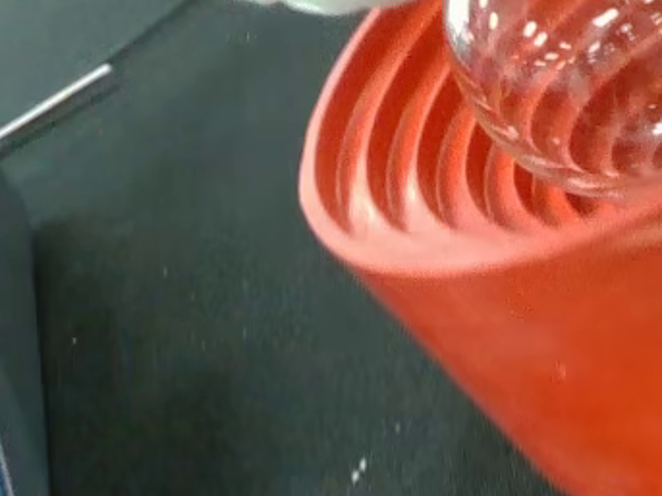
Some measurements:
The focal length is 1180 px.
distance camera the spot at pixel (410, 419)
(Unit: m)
0.190 m
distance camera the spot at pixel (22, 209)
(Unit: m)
0.370 m
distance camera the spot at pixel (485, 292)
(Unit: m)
0.121 m
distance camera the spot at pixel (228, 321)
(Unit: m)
0.250 m
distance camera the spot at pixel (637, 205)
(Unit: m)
0.109 m
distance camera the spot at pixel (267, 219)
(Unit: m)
0.270 m
